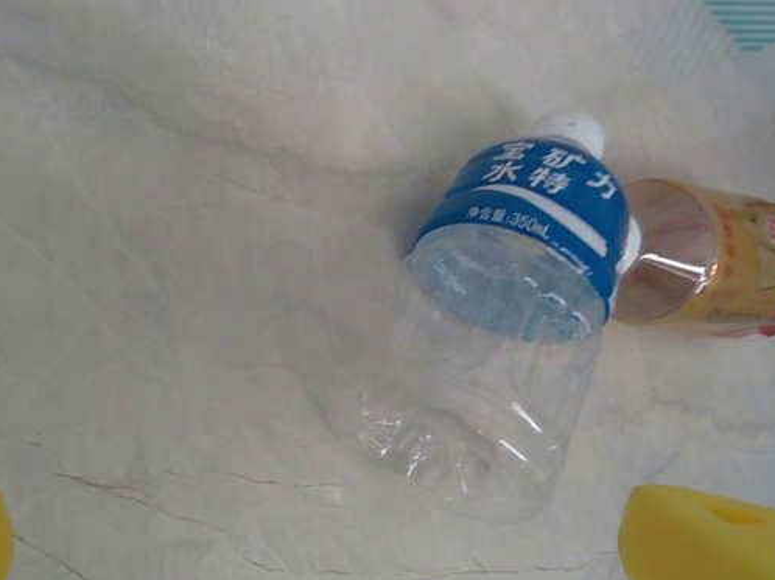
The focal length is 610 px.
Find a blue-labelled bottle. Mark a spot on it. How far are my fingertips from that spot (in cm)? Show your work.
Where the fingertips would meet: pixel (315, 519), depth: about 9.3 cm
Blue-labelled bottle: pixel (466, 403), depth: about 15.9 cm
Forward = object depth - fingertip depth = 15.9 - 9.3 = 6.6 cm
Right of the fingertips: about 4.0 cm
Down from the fingertips: about -0.5 cm
Distance = sqrt(forward^2 + right^2 + down^2) = sqrt(6.6^2 + 4.0^2 + (-0.5)^2) = 7.7 cm
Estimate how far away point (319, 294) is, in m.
0.204
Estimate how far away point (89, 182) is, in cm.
16.8
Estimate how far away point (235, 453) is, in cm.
17.6
